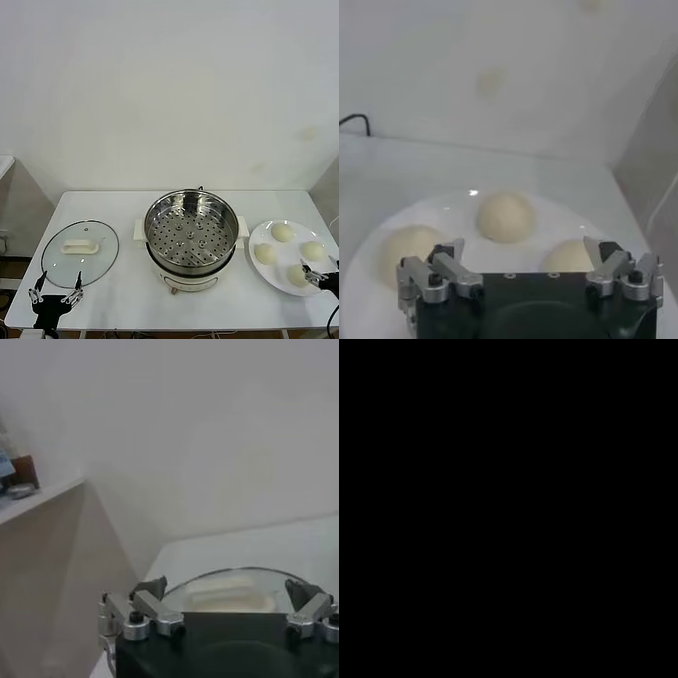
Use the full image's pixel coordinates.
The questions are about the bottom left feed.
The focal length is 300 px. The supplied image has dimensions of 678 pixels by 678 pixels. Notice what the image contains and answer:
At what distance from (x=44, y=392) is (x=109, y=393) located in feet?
0.54

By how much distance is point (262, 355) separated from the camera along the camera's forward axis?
59.5cm

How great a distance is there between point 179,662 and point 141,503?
0.67m

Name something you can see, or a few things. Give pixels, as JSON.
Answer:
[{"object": "glass lid", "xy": [219, 592]}]

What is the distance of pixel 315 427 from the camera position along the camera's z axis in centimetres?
60.8

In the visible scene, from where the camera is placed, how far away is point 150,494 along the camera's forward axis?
2.533 feet

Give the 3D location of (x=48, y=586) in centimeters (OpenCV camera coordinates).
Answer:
(-35.7, 23.3, 96.8)

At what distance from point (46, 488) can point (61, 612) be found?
45.3 centimetres

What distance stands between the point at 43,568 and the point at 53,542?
101mm

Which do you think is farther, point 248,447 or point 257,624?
point 248,447

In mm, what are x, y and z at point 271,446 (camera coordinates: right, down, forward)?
(226, -138, 649)

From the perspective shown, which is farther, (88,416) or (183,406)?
(88,416)

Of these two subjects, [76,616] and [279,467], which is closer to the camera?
[279,467]

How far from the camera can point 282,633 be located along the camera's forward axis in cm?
14.2

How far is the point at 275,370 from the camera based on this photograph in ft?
1.96

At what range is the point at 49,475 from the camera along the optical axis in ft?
2.73

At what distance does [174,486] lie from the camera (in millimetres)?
746

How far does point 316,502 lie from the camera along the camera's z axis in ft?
2.16
